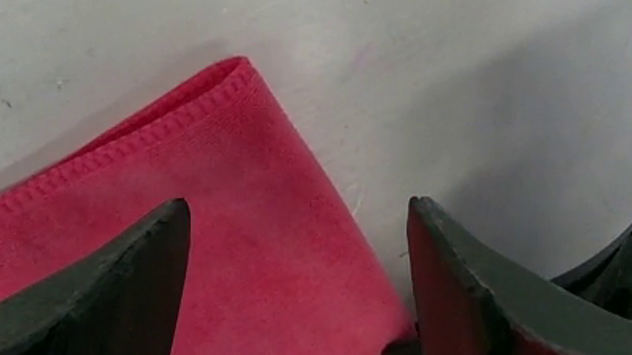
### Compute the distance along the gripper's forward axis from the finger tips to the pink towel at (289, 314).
12 mm

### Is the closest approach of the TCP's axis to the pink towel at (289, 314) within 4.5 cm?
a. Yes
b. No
b. No

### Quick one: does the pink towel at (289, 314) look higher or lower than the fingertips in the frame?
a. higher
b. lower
b. lower

